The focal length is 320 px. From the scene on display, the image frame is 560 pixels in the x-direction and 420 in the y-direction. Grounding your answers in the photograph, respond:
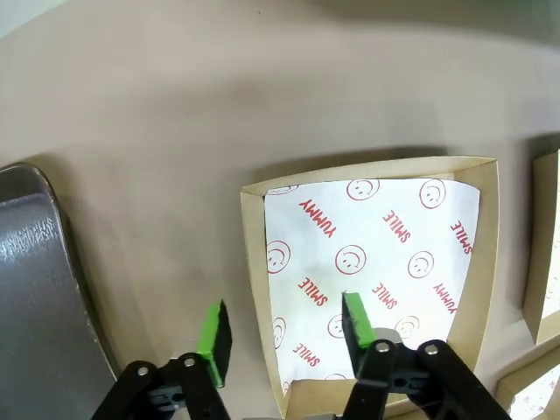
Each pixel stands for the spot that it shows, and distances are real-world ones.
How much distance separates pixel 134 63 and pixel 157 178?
0.067 meters

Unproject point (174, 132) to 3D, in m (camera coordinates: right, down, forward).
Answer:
(-0.055, -0.043, 0.158)

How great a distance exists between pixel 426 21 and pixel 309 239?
0.148 m

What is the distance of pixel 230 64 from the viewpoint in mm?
152

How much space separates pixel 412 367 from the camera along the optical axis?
0.298 ft

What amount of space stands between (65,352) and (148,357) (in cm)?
7.2

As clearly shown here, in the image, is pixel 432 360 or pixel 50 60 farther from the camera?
pixel 50 60

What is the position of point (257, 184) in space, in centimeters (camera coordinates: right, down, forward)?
(-1.1, -1.5, 15.4)

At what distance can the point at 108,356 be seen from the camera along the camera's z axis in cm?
17.5

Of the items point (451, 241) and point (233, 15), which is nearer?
point (233, 15)

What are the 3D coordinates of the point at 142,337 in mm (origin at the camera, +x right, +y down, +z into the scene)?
(-89, 80, 182)

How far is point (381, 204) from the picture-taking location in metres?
0.169

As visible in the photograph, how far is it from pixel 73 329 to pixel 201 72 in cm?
18.7

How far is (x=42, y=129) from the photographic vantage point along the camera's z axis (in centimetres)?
15.3

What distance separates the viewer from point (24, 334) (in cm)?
17.8

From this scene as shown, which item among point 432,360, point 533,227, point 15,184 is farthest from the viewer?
point 533,227

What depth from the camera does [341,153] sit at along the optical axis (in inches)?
6.42

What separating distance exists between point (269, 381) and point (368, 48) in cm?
21.3

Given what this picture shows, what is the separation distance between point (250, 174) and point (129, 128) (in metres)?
0.073

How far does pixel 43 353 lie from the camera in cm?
18.2

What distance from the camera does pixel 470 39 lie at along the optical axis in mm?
151

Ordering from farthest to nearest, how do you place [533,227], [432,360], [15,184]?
[533,227] > [15,184] > [432,360]
